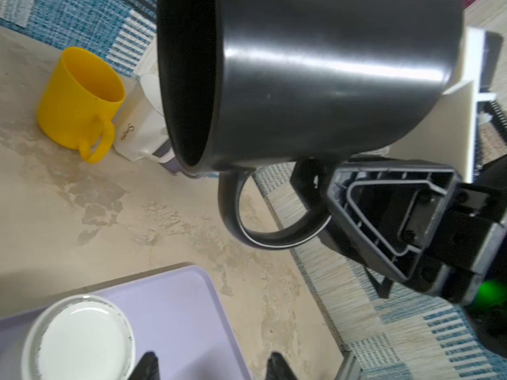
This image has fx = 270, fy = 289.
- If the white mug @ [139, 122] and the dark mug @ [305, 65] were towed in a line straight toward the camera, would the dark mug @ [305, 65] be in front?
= yes
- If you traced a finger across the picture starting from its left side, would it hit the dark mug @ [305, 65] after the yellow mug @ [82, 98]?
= yes
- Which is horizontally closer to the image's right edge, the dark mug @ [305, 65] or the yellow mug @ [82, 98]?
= the dark mug
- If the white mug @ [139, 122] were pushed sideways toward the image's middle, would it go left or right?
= right
